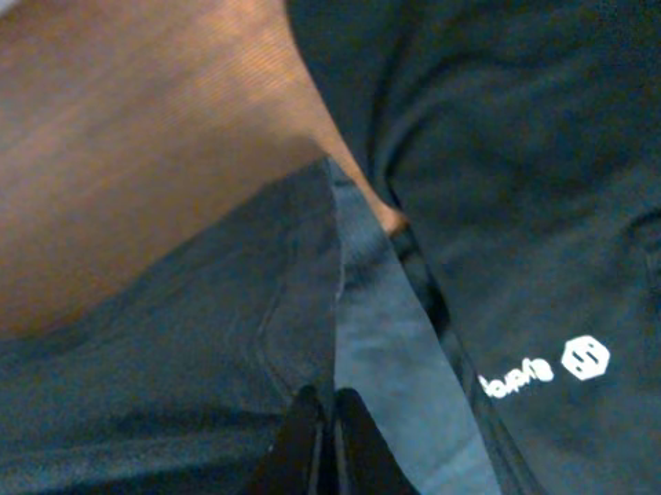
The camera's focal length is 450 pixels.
estimated 3D distance, the spot at pixel (x=437, y=354) to the spot at pixel (x=441, y=194): 9.5 cm
the spot at pixel (x=351, y=414) depth: 7.7 cm
the spot at pixel (x=351, y=156) z distance from camera: 27.7 cm
the spot at pixel (x=437, y=354) observed depth: 26.7 cm
the spot at pixel (x=400, y=209) camera distance: 27.1 cm
true distance the spot at pixel (x=282, y=61) to the spot at pixel (x=400, y=209): 11.9 cm
further back: the spot at pixel (x=282, y=61) or the spot at pixel (x=536, y=51): the spot at pixel (x=282, y=61)
